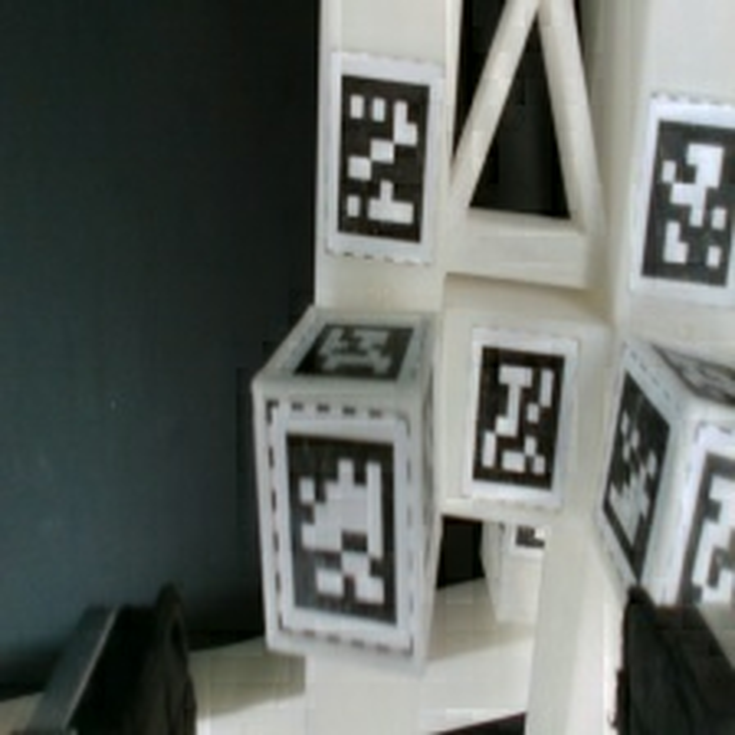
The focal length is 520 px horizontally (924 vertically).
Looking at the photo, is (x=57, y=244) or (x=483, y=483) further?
(x=57, y=244)

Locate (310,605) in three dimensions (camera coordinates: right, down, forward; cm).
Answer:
(-1.2, 2.7, 10.1)

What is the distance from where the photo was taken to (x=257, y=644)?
0.839ft

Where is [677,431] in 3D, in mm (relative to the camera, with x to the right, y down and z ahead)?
(59, 8, 100)

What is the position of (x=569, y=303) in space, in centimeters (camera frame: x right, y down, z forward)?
(4.9, -0.8, 13.1)

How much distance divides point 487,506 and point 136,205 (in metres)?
0.17

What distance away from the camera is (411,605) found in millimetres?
95

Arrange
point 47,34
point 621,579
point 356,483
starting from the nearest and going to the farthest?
point 356,483 → point 621,579 → point 47,34

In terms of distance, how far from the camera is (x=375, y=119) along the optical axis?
12.0 cm

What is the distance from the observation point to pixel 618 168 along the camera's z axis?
126 millimetres

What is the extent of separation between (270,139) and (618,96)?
0.458ft

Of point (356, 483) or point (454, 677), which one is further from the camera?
point (454, 677)

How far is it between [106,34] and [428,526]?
18.9 cm

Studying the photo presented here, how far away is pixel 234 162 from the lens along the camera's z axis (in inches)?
8.71

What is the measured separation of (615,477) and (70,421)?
0.761ft

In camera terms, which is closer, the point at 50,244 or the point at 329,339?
the point at 329,339

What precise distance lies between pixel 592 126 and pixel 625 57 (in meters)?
0.02

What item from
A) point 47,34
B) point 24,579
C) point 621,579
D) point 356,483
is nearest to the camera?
point 356,483

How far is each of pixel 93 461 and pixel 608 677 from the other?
0.734 ft

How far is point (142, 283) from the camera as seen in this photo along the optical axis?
0.759 feet

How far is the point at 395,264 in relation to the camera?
0.13 meters

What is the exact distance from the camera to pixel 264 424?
0.10 meters

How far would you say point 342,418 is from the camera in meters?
0.09
